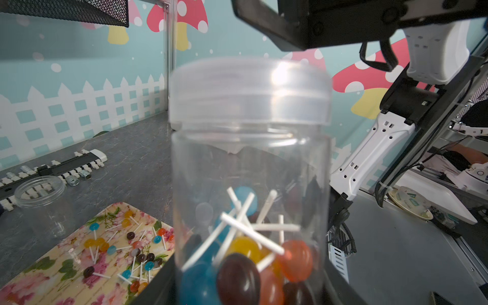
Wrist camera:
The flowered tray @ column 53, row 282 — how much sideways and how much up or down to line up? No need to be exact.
305 mm left, then 211 mm down

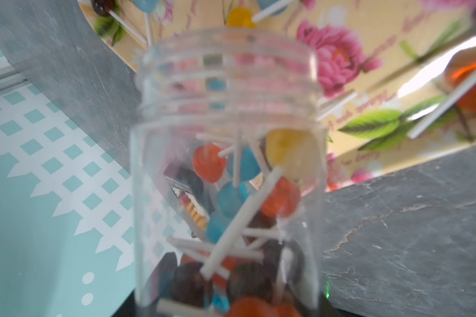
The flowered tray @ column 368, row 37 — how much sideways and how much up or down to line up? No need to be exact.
57 mm right, then 96 mm up

